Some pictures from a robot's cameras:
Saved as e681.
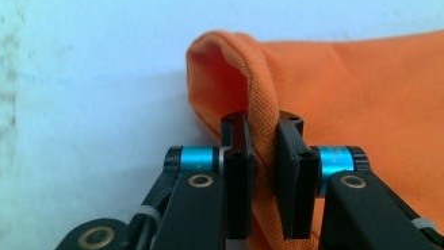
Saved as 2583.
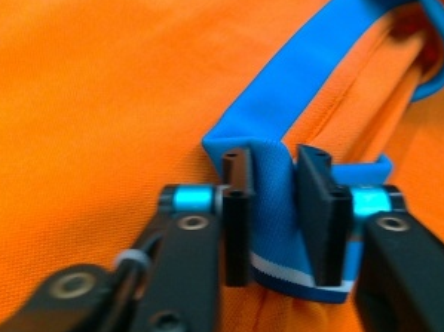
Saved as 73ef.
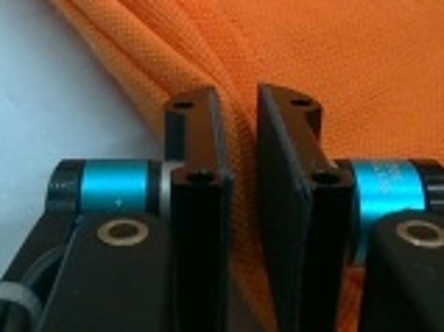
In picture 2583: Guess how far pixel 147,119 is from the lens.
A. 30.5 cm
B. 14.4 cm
B. 14.4 cm

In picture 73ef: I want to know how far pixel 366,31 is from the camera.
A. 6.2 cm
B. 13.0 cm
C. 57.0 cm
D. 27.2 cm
B. 13.0 cm

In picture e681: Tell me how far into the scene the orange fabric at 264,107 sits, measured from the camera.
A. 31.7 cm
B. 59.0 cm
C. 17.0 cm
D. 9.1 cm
D. 9.1 cm

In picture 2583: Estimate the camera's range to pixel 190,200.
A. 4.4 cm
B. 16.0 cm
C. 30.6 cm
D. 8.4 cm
D. 8.4 cm

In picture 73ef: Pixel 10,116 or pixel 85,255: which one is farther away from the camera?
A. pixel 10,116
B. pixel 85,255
A. pixel 10,116

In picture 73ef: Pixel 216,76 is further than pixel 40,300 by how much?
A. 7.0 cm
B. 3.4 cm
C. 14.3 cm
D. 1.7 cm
B. 3.4 cm

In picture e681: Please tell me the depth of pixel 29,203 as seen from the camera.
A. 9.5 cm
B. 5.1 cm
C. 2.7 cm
A. 9.5 cm

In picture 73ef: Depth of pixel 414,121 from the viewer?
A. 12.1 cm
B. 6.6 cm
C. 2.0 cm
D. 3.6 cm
A. 12.1 cm

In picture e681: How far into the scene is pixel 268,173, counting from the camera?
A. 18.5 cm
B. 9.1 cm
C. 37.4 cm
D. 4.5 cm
B. 9.1 cm

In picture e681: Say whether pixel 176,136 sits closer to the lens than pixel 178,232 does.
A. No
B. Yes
A. No

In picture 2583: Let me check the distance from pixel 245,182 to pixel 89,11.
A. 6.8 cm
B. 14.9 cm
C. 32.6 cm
B. 14.9 cm

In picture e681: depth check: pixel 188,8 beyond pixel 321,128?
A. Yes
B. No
A. Yes

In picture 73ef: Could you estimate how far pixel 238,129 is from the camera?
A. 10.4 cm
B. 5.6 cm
A. 10.4 cm

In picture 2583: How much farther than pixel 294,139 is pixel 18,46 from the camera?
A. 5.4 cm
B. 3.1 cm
B. 3.1 cm

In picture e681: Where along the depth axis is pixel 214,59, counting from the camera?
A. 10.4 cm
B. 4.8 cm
A. 10.4 cm

